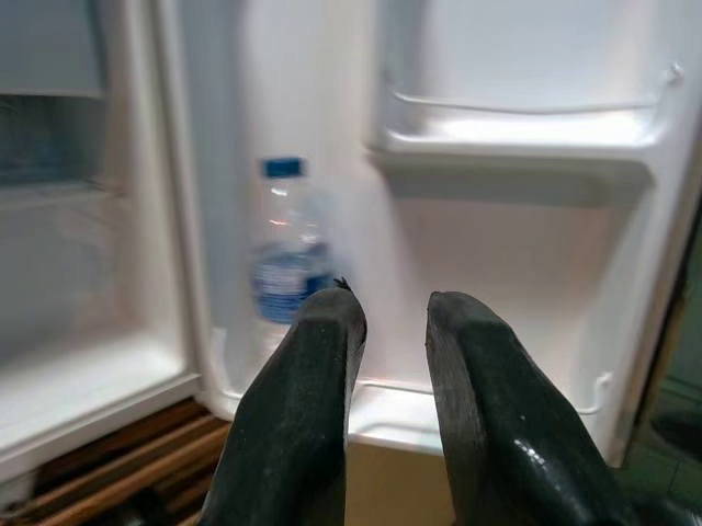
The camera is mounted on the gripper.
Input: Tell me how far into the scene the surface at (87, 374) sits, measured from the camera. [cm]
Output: About 51.8 cm
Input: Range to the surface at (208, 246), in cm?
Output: About 36.2 cm
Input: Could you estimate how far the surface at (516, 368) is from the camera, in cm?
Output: About 6.6 cm
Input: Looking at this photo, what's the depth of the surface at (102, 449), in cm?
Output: About 45.5 cm
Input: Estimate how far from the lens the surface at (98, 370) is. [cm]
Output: About 52.5 cm
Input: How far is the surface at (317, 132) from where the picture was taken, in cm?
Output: About 36.2 cm
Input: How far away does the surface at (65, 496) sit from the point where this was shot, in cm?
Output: About 40.9 cm
